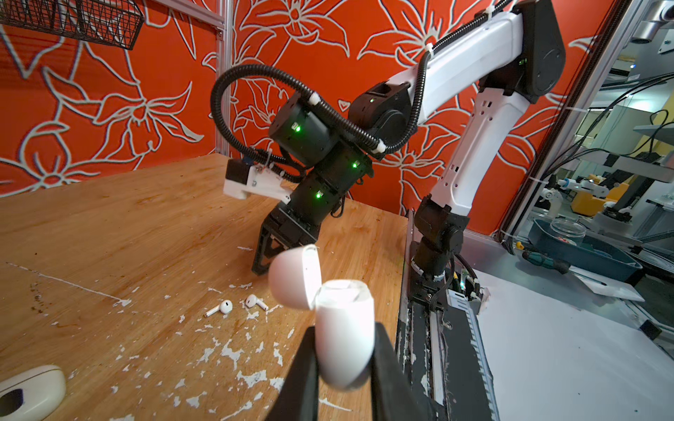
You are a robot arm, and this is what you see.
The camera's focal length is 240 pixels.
Is the lid near [295, 277] farther from the camera than point [378, 194], or is it the other way around?
point [378, 194]
What's the camera's distance to the charging case near [345, 320]?
7.3 centimeters
From the camera's point of view, which is nearer: point [211, 372] or point [224, 275]?
point [211, 372]
i need the depth for point [64, 339]
25.3 centimeters
Depth to point [336, 315], please.
7.3 centimeters
point [371, 260] further from lens than point [295, 113]
Yes or no?
yes
